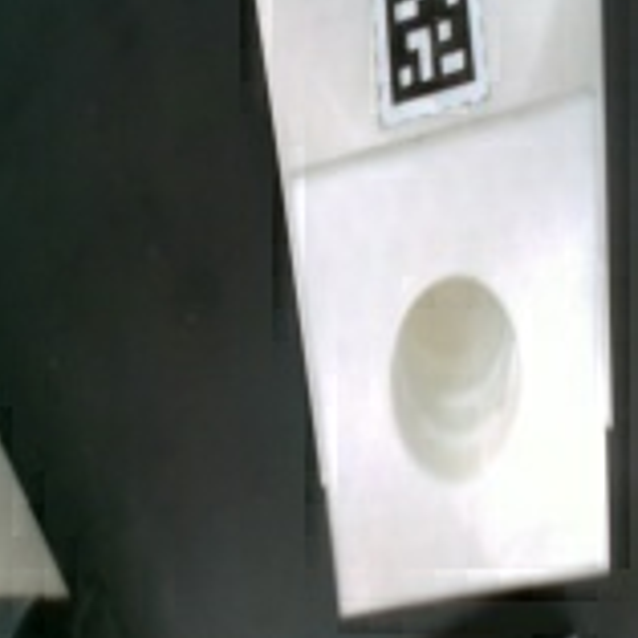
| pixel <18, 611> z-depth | 8 centimeters. |
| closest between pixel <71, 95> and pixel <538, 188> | Pixel <538, 188>. |
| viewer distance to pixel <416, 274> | 12 centimeters. |
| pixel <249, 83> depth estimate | 18 centimeters. |
